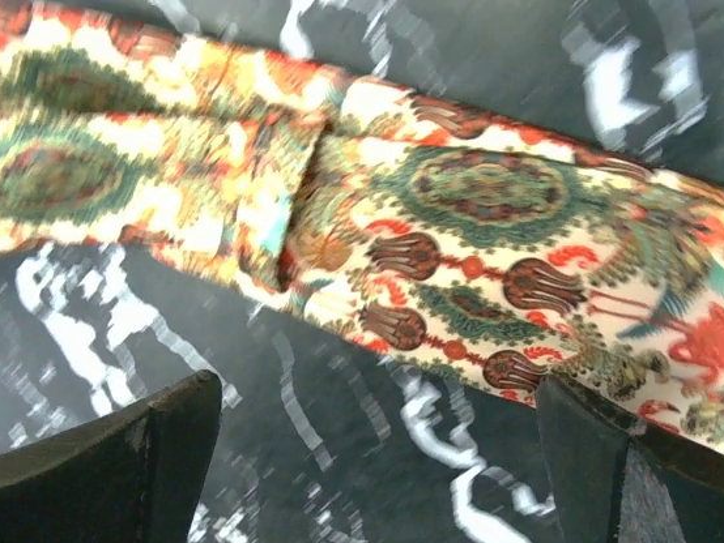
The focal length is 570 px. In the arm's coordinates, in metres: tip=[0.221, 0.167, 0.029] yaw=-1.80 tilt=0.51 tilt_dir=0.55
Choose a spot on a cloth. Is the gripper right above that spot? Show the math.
Cloth: at (510, 257)
Where the gripper would land: (400, 350)
Offset right in the picture ≈ 0.030 m
Offset up in the picture ≈ 0.037 m
Picture right, in the arm's axes = (cos(yaw), sin(yaw)) = (cos(-1.80), sin(-1.80)) = (-0.227, -0.974)
Picture up, in the arm's axes = (-sin(yaw), cos(yaw)) = (0.974, -0.227)
Move = offset right × picture right + offset up × picture up = 0.030 × (-0.227, -0.974) + 0.037 × (0.974, -0.227) = (0.029, -0.038) m
New position = tip + move = (0.221, 0.167) + (0.029, -0.038) = (0.250, 0.129) m
Length of the move = √(0.029² + (-0.038)²) = 0.048 m
Lined up (within 0.02 m)? 0.048 ≥ 0.02, so no
